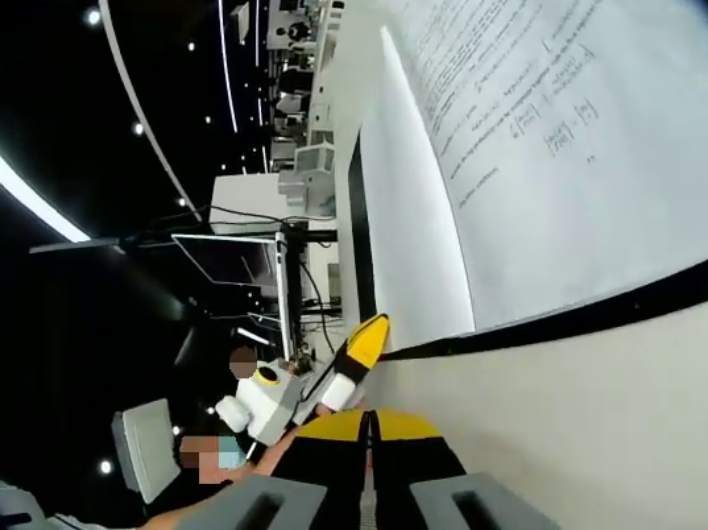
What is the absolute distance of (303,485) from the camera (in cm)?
5.0

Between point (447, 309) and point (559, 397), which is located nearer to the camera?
point (559, 397)

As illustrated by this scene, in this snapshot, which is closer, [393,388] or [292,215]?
[393,388]

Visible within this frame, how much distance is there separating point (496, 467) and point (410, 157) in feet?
0.640

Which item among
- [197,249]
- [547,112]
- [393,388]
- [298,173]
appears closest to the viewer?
[547,112]

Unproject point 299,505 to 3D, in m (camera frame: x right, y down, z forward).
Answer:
(-0.013, 0.052, 0.043)

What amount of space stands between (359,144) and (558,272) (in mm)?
370

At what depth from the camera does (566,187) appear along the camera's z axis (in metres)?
0.061

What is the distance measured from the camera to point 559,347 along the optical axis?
2.89 inches

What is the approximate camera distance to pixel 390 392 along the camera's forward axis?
0.258m

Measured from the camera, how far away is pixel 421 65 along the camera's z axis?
144 mm

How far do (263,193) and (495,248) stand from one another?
473.0 cm

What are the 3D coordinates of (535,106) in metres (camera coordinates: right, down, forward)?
(0.058, -0.054, 0.066)

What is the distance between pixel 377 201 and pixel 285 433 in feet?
0.846

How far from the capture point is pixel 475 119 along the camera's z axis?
0.331 ft

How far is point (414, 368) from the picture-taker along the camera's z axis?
0.203m

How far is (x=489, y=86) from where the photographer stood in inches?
3.42

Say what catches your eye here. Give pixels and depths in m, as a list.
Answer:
- printed page [576, 127]: 0.052 m
